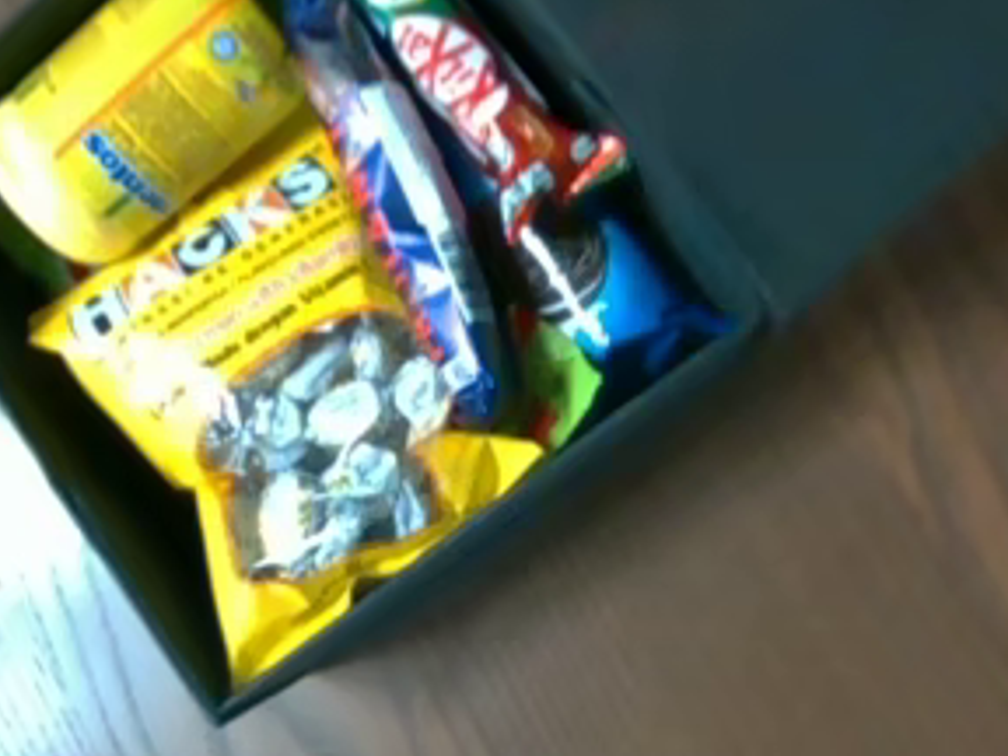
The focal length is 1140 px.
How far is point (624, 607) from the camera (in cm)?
36.1
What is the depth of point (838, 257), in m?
0.268
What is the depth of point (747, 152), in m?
0.272
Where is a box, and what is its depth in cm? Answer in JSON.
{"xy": [810, 15], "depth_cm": 26.8}
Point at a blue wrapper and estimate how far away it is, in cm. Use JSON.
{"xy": [397, 173], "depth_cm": 30.5}
